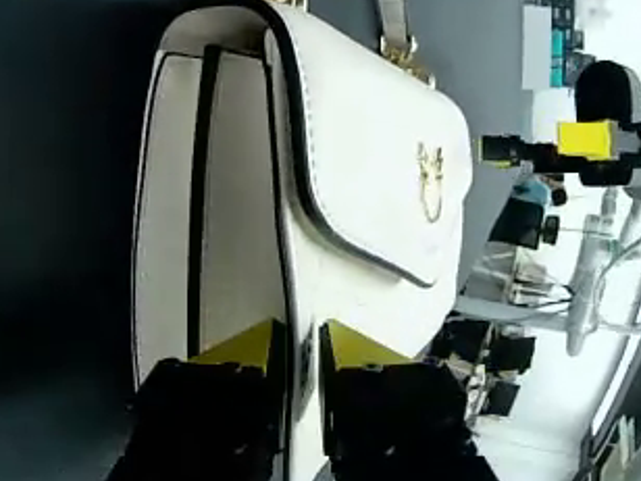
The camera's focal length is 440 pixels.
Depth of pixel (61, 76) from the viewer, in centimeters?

9.0 centimeters

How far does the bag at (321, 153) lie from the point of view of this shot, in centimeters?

10.4 centimeters

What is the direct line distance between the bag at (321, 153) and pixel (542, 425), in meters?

6.295 meters

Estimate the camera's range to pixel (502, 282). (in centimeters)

488.0 centimeters

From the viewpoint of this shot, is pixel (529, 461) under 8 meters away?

yes

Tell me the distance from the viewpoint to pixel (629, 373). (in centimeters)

428.8 centimeters

